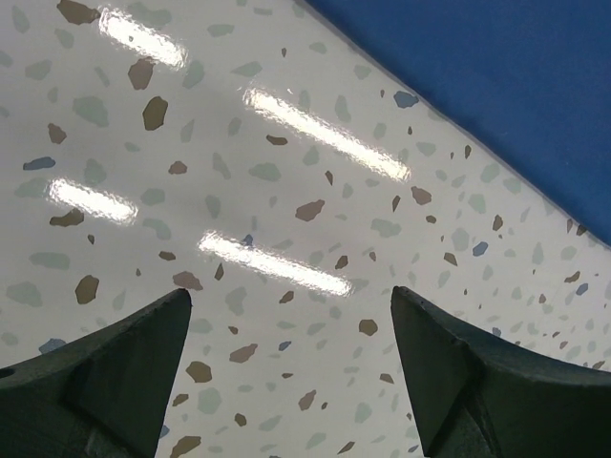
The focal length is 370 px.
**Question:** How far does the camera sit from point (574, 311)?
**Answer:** 37.3 centimetres.

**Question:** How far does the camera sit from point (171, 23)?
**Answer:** 20.6 centimetres.

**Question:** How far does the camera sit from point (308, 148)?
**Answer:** 24.8 centimetres.

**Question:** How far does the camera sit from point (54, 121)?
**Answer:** 20.3 centimetres.

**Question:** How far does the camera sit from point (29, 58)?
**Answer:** 19.3 centimetres.

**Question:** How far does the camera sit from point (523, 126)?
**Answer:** 28.2 centimetres.

